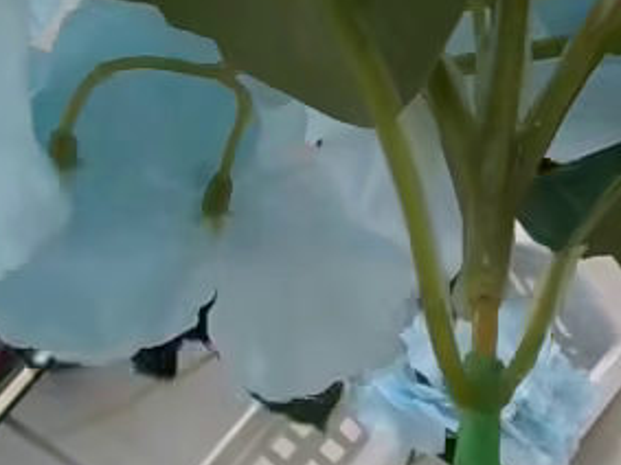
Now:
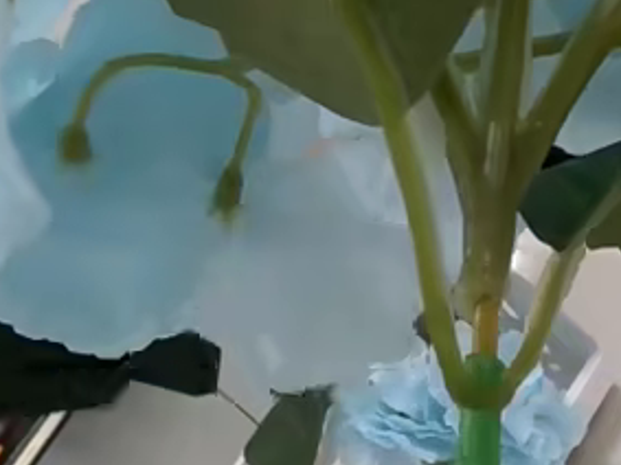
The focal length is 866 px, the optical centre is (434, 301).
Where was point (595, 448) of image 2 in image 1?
[611, 430]
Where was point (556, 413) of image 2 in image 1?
[574, 392]
